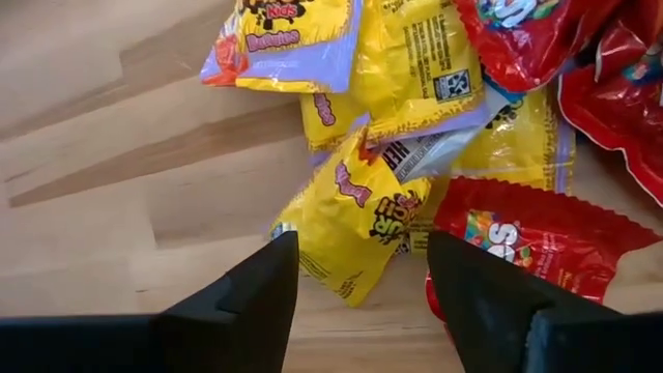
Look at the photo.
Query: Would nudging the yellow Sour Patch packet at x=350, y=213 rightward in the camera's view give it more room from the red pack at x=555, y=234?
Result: No.
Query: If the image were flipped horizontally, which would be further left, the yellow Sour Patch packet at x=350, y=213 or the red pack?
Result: The red pack.
